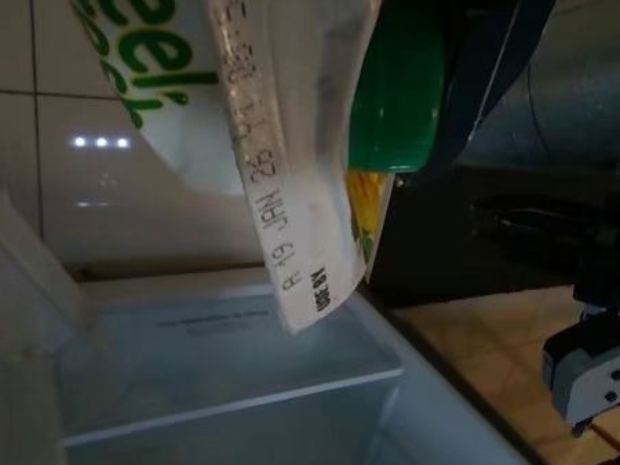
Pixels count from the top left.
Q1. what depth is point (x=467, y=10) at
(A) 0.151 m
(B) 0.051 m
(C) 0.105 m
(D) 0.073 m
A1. (D)

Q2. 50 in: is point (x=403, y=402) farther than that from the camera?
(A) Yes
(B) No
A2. (B)

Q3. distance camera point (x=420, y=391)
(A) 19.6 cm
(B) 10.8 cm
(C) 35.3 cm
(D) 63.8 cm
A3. (D)

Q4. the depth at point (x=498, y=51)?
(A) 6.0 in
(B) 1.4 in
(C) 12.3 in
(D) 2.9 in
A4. (D)

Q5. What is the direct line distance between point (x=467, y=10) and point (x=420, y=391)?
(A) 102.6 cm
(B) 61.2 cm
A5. (B)

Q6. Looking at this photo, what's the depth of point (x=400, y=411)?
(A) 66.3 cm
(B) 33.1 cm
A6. (A)

